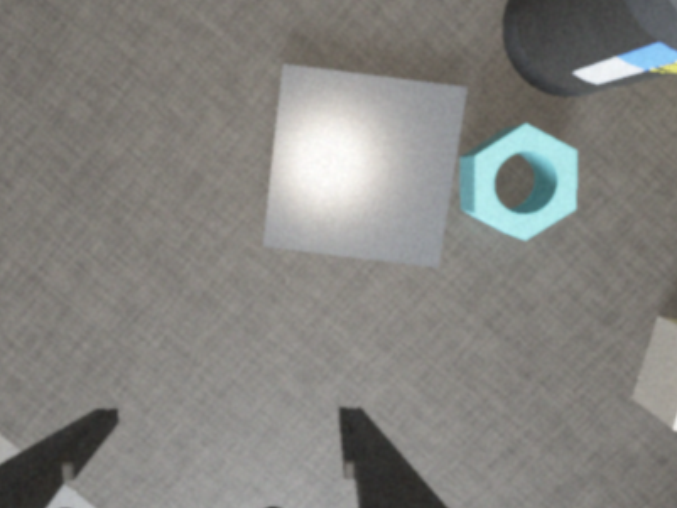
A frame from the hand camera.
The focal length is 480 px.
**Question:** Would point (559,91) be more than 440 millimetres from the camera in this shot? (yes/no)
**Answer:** No.

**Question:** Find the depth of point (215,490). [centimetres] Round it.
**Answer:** About 23 centimetres.

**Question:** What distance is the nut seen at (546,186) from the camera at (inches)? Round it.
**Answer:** About 8 inches.

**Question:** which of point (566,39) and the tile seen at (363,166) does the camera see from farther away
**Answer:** The tile seen at (363,166).

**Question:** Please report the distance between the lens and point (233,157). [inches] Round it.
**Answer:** About 8 inches.

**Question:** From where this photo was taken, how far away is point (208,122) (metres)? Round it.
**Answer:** About 0.20 metres.

